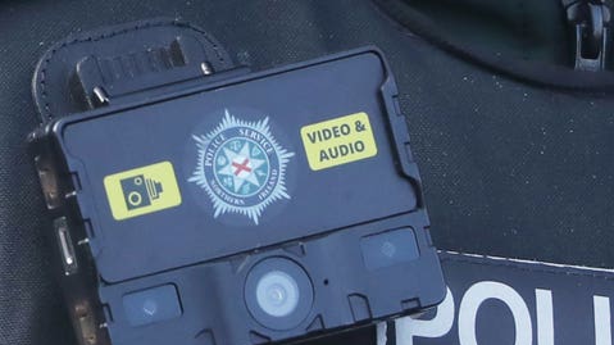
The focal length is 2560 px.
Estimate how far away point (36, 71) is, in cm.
65.3
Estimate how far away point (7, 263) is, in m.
0.65
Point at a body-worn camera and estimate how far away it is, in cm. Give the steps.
Position in the image: (232, 205)
Edges: (51, 209), (421, 201)
Apparent size = sqrt((421 - 51)**2 + (209 - 201)**2) = 370 px
Physical size ~ 9.0 cm
Depth = focal length * physical size / apparent size = 2560 * 9.0 / 370 = 62.3 cm
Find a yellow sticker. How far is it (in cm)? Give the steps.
Position in the image: (142, 190)
Edges: (108, 198), (176, 182)
Apparent size = sqrt((176 - 108)**2 + (198 - 182)**2) = 70 px
Physical size ~ 1.7 cm
Depth = focal length * physical size / apparent size = 2560 * 1.7 / 70 = 62.2 cm
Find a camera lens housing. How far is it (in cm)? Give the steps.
Position in the image: (278, 293)
Edges: (262, 260), (295, 326)
Apparent size = sqrt((295 - 262)**2 + (326 - 260)**2) = 74 px
Physical size ~ 1.8 cm
Depth = focal length * physical size / apparent size = 2560 * 1.8 / 74 = 62.3 cm
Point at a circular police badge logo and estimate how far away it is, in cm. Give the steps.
Position in the image: (241, 167)
Edges: (224, 113), (258, 223)
Apparent size = sqrt((258 - 224)**2 + (223 - 113)**2) = 115 px
Physical size ~ 2.8 cm
Depth = focal length * physical size / apparent size = 2560 * 2.8 / 115 = 62.3 cm
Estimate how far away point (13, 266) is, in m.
0.65
